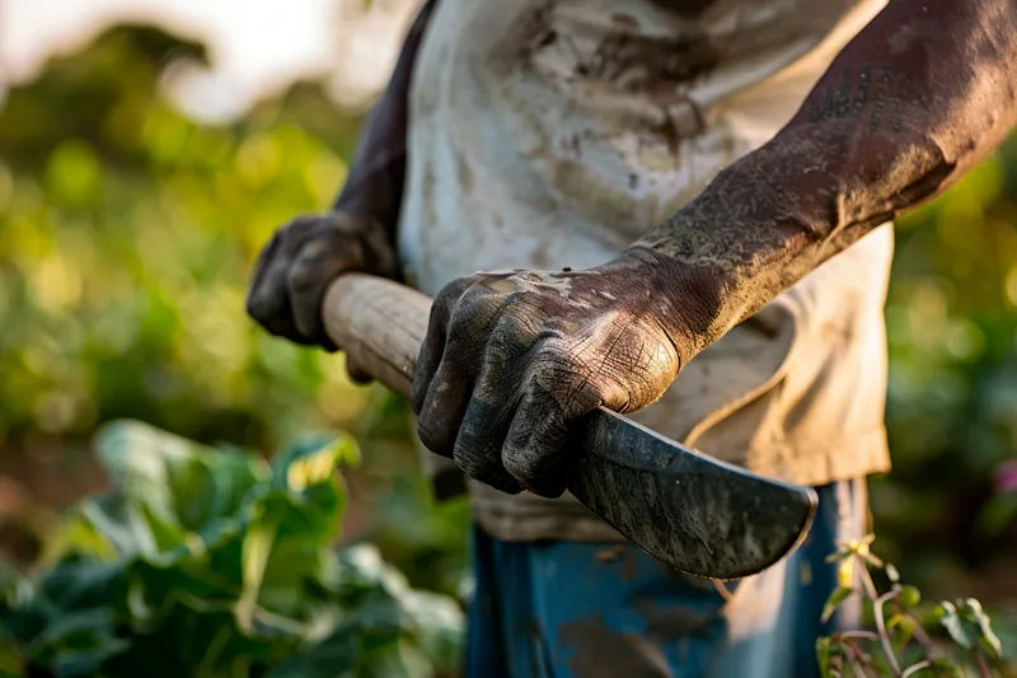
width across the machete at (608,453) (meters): 0.06
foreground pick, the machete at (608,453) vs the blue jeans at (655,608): machete
